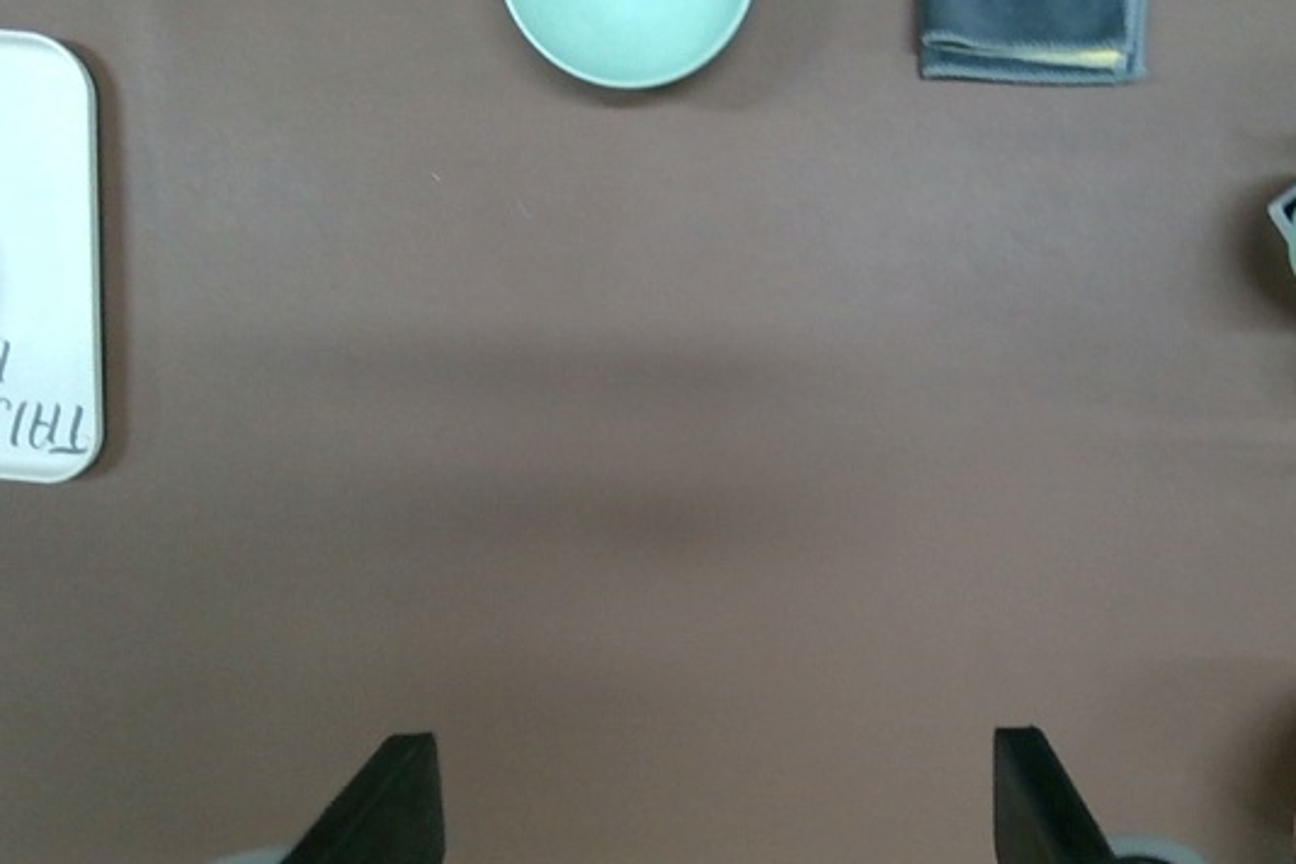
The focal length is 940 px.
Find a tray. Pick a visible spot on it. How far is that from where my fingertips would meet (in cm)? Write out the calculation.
Where the fingertips would meet: at (720, 744), depth ≈ 16.4 cm
Tray: at (52, 294), depth ≈ 56.8 cm
Forward = object depth − fingertip depth = 56.8 − 16.4 = 40.4 cm
Right of the fingertips ≈ -43.5 cm
Down from the fingertips ≈ -12.5 cm
Distance = √(forward² + right² + down²) = √(40.4² + (-43.5)² + (-12.5)²) = 60.7 cm
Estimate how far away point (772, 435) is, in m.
0.57
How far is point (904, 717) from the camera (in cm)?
58.6
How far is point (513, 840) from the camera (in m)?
0.61
